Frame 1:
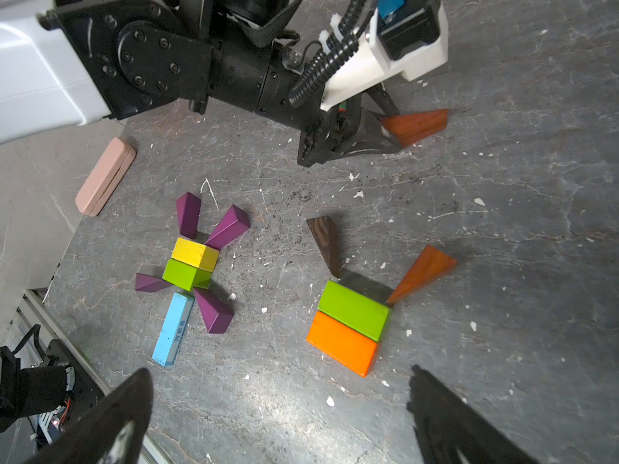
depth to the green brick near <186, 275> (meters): 0.330
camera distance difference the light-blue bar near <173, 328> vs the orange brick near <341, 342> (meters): 0.094
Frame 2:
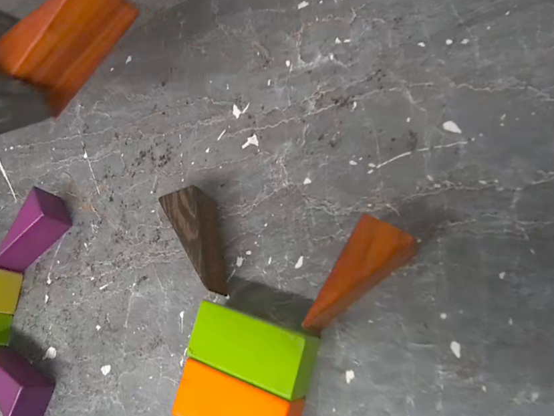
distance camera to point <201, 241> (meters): 0.248
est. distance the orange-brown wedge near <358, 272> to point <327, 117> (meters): 0.099
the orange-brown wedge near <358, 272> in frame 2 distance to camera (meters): 0.216
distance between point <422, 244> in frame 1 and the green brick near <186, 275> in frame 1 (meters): 0.282
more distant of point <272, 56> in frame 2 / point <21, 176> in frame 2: point <21, 176> in frame 2
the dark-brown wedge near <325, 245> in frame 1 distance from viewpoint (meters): 0.270
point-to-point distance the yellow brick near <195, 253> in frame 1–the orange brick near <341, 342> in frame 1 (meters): 0.216
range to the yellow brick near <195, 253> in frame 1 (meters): 0.335
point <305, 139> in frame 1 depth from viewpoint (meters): 0.259
